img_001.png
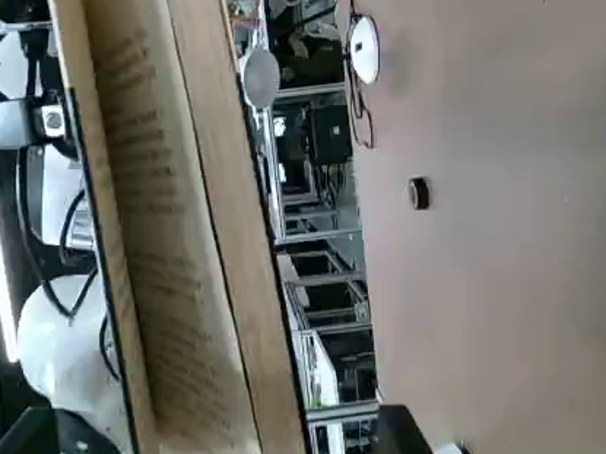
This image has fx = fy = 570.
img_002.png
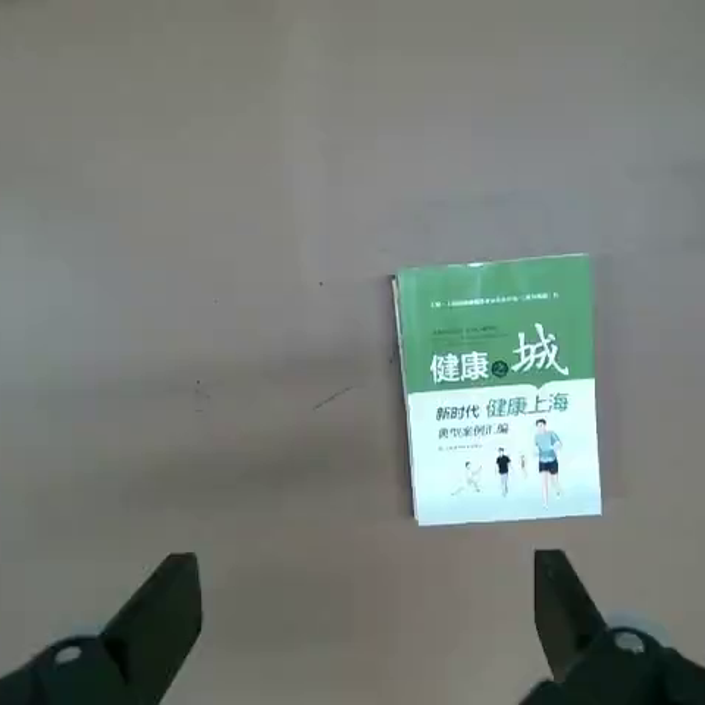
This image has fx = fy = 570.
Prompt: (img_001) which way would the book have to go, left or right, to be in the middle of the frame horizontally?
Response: Right.

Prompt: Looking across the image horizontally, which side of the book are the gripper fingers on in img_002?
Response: Left.

